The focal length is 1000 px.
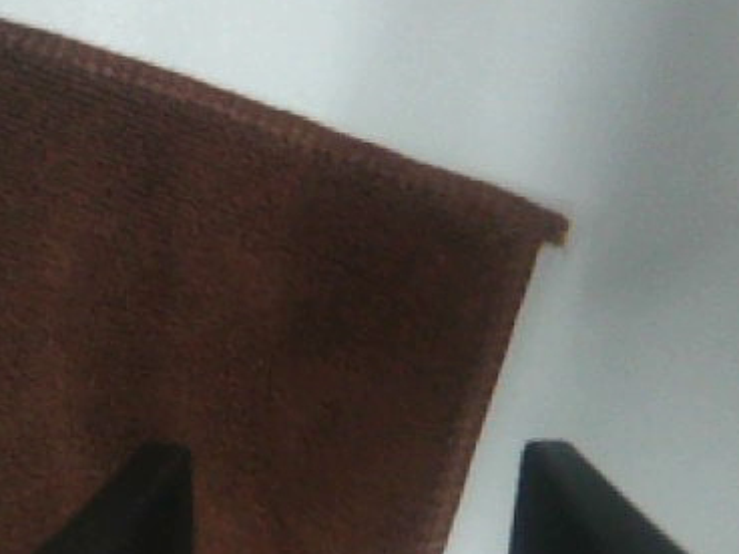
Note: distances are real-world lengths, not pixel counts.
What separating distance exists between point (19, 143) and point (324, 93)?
5.2cm

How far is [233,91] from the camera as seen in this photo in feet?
0.56

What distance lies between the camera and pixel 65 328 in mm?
171

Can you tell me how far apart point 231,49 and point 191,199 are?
2.7 centimetres

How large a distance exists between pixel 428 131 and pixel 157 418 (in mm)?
68

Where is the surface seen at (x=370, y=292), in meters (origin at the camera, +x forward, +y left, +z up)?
(0.171, 0.000, -0.003)

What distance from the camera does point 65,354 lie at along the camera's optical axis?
0.17 meters

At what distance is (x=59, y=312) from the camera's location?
6.70 inches

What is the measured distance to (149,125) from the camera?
16.7cm

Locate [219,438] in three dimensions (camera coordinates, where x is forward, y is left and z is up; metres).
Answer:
(0.174, 0.026, -0.028)

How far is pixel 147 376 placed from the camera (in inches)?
6.77

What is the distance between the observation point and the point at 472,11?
0.17 metres

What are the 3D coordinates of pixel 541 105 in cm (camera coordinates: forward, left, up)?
(17.1, -2.9, 2.9)

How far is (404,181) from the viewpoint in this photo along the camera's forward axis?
0.555ft

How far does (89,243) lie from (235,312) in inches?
1.07

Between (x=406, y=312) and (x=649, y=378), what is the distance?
4.5 cm

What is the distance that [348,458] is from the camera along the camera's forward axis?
17.5 cm
